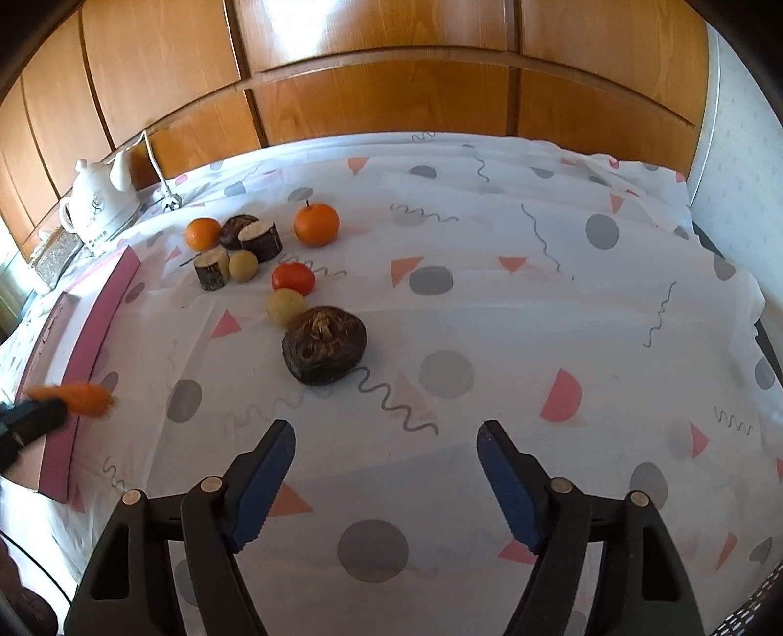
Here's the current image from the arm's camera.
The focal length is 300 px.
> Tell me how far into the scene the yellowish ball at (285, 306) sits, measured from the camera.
Roughly 18.1cm.
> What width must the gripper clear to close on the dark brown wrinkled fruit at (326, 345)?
It's about 4.8cm across.
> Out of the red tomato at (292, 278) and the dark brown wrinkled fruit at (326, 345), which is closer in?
The dark brown wrinkled fruit is in front.
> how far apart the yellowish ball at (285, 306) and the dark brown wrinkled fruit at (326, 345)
Somewhere around 4.7cm.
